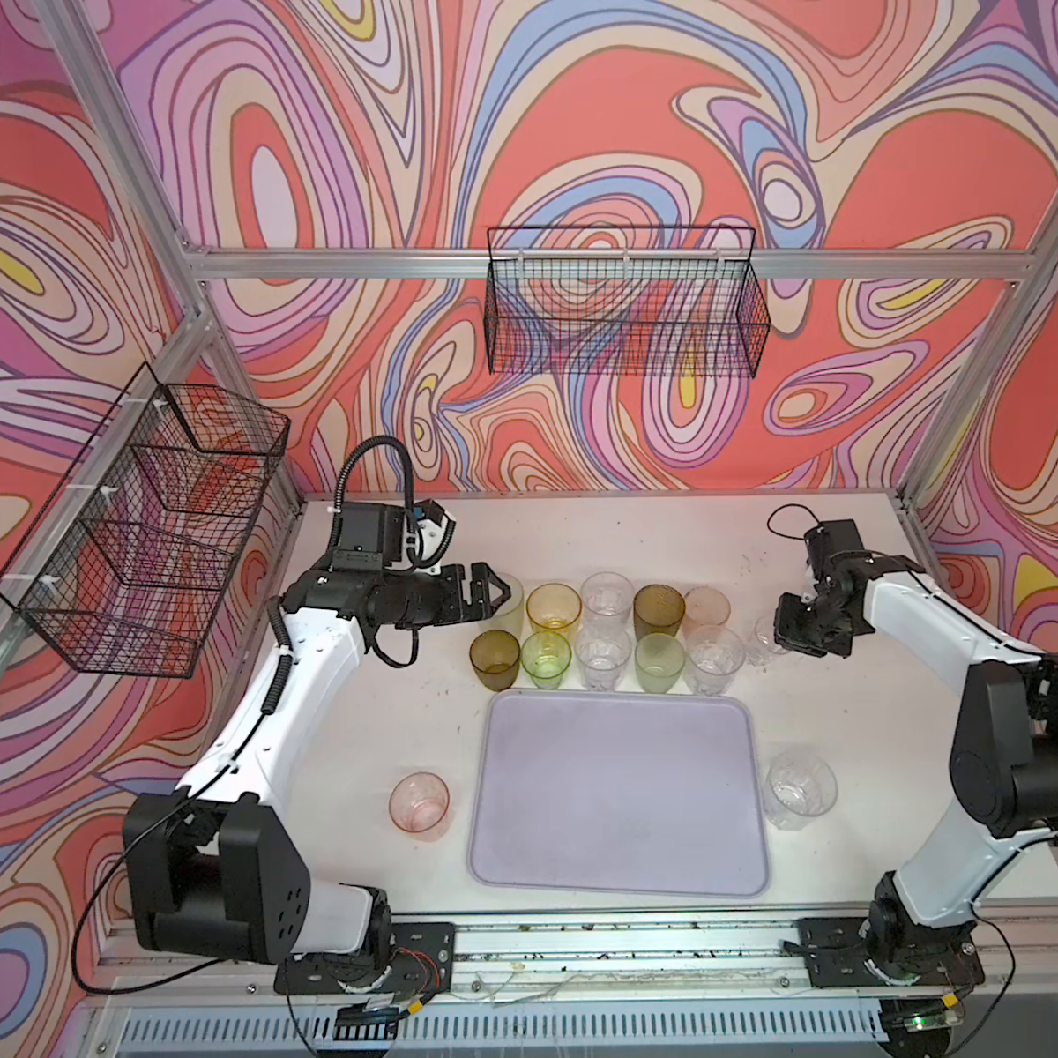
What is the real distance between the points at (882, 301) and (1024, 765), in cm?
74.8
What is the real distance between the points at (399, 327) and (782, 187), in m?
0.59
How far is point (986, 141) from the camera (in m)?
0.82
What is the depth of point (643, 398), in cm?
112.2
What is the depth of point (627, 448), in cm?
119.8
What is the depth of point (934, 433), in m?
1.17
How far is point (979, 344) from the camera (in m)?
1.02
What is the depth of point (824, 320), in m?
1.01
